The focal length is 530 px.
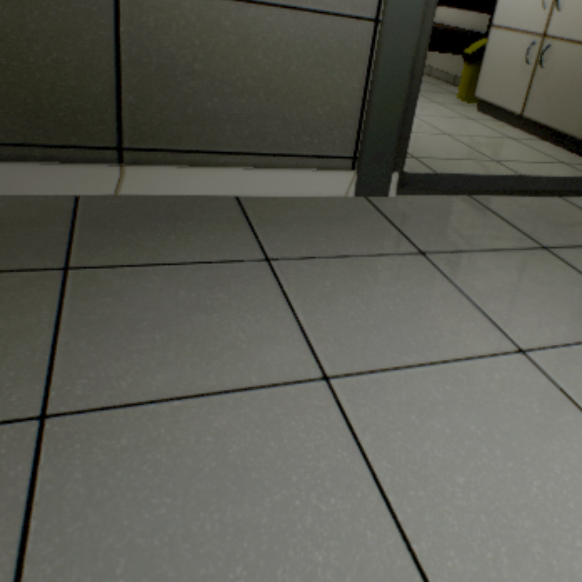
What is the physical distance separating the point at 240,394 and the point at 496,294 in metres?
0.82

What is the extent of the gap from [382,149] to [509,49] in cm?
229

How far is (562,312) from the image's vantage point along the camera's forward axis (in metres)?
1.42

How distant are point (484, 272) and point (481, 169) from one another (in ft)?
3.90

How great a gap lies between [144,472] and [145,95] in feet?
3.91

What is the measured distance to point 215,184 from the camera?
1.85m

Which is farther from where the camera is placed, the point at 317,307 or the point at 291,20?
the point at 291,20

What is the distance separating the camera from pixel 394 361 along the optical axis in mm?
1176

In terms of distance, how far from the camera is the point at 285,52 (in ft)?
5.53

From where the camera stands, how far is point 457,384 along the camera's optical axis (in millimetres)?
1127

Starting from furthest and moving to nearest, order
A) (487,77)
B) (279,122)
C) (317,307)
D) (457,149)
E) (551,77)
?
(487,77) → (551,77) → (457,149) → (279,122) → (317,307)

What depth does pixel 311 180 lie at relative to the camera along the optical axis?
6.36 ft

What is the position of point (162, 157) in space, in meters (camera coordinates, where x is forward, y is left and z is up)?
(1.78, 0.41, 0.45)

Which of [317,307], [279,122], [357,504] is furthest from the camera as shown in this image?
[279,122]

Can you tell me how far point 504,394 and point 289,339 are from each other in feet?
1.55

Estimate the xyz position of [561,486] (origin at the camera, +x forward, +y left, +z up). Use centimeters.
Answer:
(92, -47, -33)

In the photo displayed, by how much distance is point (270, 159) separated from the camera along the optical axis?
187cm

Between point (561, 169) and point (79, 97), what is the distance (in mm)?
2416

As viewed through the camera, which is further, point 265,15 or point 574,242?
point 574,242

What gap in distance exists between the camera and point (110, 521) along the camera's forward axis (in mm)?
820

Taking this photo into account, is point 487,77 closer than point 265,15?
No

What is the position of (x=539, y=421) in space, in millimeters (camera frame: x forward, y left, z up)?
(1053, -499, -255)

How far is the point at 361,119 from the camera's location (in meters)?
1.88
